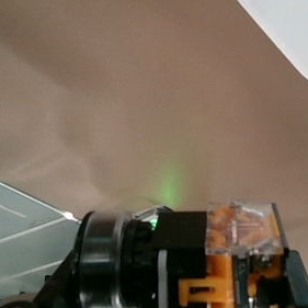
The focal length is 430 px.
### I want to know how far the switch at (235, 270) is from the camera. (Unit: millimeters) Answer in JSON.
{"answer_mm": 129}

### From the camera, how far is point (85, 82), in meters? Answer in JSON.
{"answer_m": 0.573}

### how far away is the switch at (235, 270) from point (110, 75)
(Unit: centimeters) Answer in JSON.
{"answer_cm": 45.6}

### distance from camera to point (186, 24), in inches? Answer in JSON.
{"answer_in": 18.6}

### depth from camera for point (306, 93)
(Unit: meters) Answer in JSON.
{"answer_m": 0.536}

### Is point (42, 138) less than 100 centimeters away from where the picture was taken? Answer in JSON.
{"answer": true}

